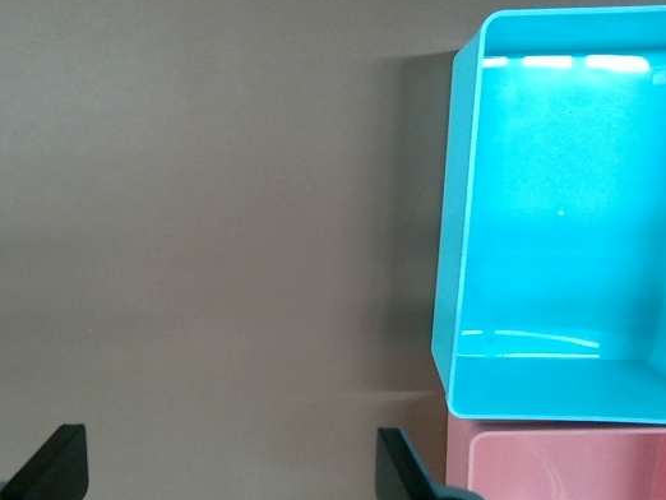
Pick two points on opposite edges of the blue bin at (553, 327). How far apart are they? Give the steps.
Real span: about 31.6 cm
Edges: (553, 9), (553, 419)
Span in the image = 419 - 9 = 410 px
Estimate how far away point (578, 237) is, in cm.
47.0
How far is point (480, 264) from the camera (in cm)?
48.4
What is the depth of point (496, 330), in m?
0.501
